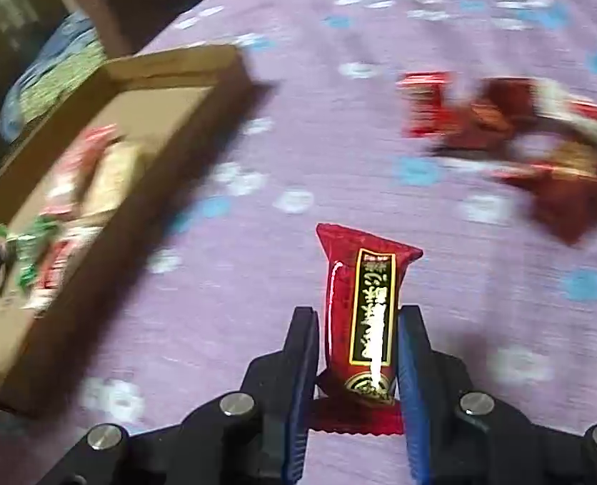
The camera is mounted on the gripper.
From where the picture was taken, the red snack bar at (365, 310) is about 119 mm away.
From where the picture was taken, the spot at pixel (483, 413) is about 74 mm away.
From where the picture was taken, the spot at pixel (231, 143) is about 303 mm away.
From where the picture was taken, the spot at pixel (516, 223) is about 187 mm away.
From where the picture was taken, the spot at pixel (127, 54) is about 1310 mm away.
